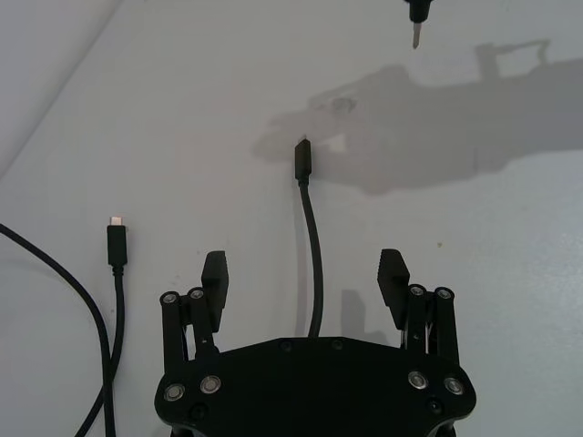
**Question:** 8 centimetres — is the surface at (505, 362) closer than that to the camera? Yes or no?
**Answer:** No.

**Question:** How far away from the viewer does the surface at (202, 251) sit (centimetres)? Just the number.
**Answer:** 22.9

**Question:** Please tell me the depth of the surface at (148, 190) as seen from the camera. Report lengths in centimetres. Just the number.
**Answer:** 25.7

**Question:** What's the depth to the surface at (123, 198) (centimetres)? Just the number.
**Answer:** 25.8

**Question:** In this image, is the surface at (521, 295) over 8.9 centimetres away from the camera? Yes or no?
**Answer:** Yes.

